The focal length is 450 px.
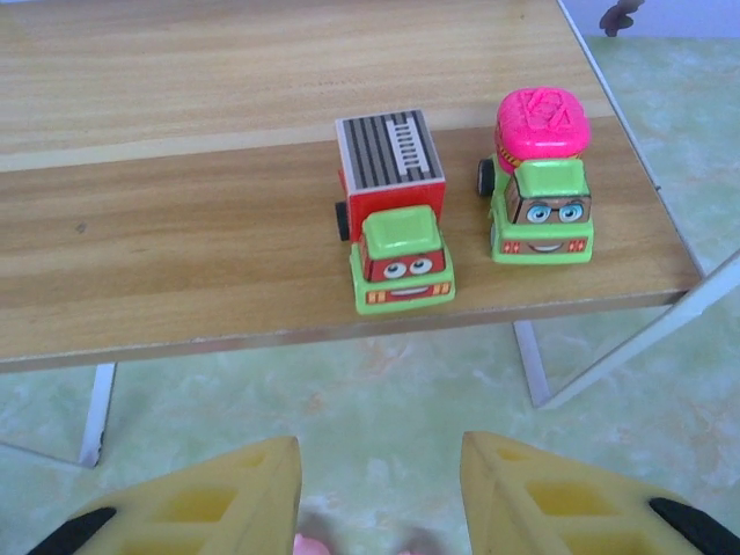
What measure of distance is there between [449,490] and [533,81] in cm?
22.0

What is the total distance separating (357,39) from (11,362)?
18.4 cm

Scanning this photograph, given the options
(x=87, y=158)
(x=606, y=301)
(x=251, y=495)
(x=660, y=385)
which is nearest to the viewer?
(x=251, y=495)

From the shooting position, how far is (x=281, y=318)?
0.459 ft

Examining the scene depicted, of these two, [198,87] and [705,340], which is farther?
[705,340]

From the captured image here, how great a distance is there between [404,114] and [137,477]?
0.263 metres

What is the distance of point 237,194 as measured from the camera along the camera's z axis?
0.538ft

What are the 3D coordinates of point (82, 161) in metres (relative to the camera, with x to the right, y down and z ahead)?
(-0.112, -0.045, 0.175)

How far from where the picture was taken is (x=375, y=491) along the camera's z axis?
26.1cm

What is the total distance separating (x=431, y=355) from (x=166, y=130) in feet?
0.669

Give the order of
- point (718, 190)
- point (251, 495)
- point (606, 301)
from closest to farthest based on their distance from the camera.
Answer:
point (251, 495) < point (606, 301) < point (718, 190)

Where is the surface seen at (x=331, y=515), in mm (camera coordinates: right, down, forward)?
(-22, 136, 256)

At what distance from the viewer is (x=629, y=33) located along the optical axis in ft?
1.486

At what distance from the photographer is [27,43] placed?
21.3 centimetres

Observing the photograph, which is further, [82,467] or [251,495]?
[82,467]

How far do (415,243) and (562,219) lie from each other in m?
0.045

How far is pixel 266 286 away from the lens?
0.477 feet

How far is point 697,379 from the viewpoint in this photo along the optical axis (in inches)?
11.31

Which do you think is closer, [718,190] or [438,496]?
[438,496]

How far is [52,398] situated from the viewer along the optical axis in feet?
0.960

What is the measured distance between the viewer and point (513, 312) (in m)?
0.141

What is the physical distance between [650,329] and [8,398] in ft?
1.204

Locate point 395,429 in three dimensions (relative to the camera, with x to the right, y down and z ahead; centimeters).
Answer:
(1.6, 9.4, 27.8)
